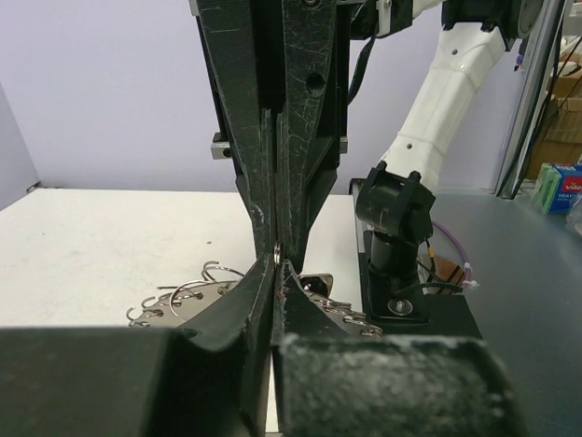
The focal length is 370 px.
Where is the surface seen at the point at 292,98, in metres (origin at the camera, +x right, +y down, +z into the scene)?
(0.001, -0.050, 0.155)

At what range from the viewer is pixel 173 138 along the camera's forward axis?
78.7 centimetres

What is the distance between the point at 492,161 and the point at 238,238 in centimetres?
51.6

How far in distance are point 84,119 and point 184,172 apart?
0.784 feet

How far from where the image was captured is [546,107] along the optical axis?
25.60 inches

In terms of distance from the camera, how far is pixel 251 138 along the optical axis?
16.5 centimetres

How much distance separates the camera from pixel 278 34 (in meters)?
0.16

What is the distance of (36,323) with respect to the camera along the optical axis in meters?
0.45

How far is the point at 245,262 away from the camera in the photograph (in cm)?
55.7

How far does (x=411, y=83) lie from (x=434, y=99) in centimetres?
30.0

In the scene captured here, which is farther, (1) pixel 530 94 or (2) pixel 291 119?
(1) pixel 530 94

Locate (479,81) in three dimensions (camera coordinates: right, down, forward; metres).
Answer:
(0.209, -0.151, 0.406)

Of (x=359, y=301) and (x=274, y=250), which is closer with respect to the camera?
(x=274, y=250)

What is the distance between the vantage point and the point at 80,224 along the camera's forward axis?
0.67 meters

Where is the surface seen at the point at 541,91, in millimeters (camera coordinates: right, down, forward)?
(424, -216, 622)

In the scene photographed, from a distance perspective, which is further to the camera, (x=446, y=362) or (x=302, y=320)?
(x=302, y=320)

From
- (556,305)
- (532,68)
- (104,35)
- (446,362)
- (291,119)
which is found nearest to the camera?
(446,362)

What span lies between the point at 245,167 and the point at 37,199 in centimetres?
79.1

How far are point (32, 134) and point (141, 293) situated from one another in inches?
22.84

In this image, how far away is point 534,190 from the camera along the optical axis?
2.249 ft

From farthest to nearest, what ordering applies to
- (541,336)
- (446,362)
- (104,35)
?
(104,35), (541,336), (446,362)

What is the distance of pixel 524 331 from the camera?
0.43 m

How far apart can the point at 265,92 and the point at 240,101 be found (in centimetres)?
1.4
